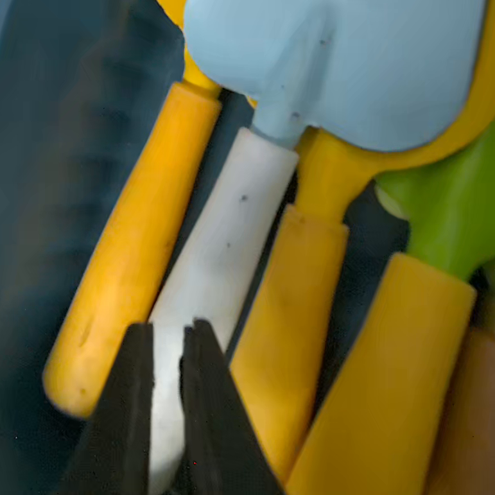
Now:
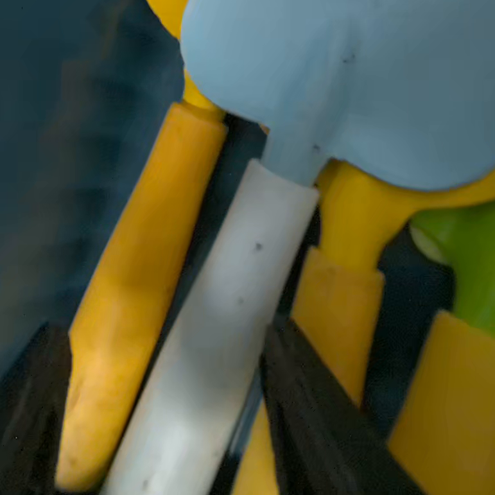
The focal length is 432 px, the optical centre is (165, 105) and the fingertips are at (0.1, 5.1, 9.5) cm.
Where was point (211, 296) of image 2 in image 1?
[204, 242]
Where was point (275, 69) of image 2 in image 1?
[263, 49]
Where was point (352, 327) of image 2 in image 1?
[321, 266]
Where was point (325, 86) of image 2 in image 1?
[305, 64]
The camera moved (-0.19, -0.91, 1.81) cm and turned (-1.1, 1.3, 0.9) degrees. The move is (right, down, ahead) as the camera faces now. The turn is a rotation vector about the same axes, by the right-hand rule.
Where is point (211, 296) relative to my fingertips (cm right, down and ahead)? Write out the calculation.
Same point in image 1: (204, 242)
Lens distortion: small
Without the rotation = (204, 242) rotated by (1.1, -1.3, -0.9) degrees = (196, 232)
Shift in y = 232 - 296 = -64 px
Pixels from centre = 232 - 105 = 127 px
Depth = (focal length * move down - pixels from centre * move ahead) / shift = (432 * (-0.91) - 127 * 1.81) / (-64) = (-393.12 - 229.87) / (-64) = -622.99 / (-64) = 9.7 cm
Right of the camera ≈ 1.0 cm
Down from the camera ≈ 4.0 cm
From the fingertips = (right, down, depth) - fingertips = (1.0, 4.0, 9.7) - (0.1, 5.1, 9.5) = (0.9, -1.1, 0.2) cm
If I closed now, would that point be between the fingertips? maybe
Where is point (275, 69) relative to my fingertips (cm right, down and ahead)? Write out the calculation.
Same point in image 1: (263, 49)
Lens distortion: small
Without the rotation = (263, 49) rotated by (1.1, -1.3, -0.9) degrees = (252, 39)
Shift in y = 39 - 69 = -30 px
Pixels from centre = 39 - 105 = -66 px
Depth = (focal length * move down - pixels from centre * move ahead) / shift = (432 * (-0.91) - (-66) * 1.81) / (-30) = (-393.12 - (-119.46)) / (-30) = -273.66 / (-30) = 9.1 cm
Right of the camera = (x - centre x) * depth / focal length = (275 - 165) * 9.1 / 432 = 2.3 cm
Down from the camera = (y - centre y) * depth / focal length = (69 - 105) * 9.1 / 432 = -0.8 cm
From the fingertips = (right, down, depth) - fingertips = (2.3, -0.8, 9.1) - (0.1, 5.1, 9.5) = (2.2, -5.9, -0.4) cm
If I closed now, would that point be between the fingertips? no
